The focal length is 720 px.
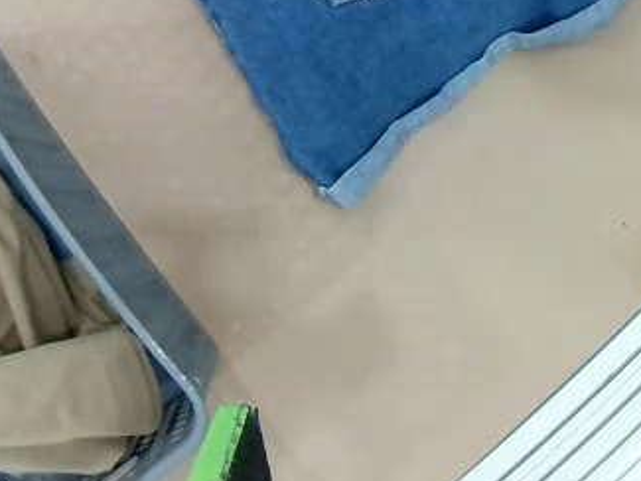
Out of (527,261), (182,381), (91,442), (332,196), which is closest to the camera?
(182,381)

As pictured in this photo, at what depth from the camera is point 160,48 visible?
1.474 ft

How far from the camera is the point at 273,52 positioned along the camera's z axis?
41.5 cm

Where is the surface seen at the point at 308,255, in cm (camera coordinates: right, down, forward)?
(-0.8, 1.0, 46.1)

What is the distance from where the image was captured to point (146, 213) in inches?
18.06

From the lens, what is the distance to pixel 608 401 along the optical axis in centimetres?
61.7

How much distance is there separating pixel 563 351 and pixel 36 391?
335 mm

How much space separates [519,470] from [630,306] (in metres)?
0.233

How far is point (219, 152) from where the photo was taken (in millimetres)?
455

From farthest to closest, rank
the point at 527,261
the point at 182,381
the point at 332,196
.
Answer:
the point at 527,261, the point at 332,196, the point at 182,381

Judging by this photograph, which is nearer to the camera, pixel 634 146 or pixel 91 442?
pixel 91 442

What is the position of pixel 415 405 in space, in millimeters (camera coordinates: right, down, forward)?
(61, 112, 470)

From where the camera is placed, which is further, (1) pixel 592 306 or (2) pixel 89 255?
(1) pixel 592 306

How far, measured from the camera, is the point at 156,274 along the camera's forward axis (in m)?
0.459

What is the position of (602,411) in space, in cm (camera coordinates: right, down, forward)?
(25.8, 16.4, 61.8)

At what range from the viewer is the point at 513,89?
1.484ft

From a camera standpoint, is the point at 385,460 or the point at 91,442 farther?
the point at 385,460

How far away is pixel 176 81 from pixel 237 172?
72mm

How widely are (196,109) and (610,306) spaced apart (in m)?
0.310

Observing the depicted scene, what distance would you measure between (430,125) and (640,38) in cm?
16.4

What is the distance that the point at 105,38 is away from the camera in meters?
0.449

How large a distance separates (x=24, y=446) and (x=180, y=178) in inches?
7.91

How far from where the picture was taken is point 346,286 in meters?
0.463
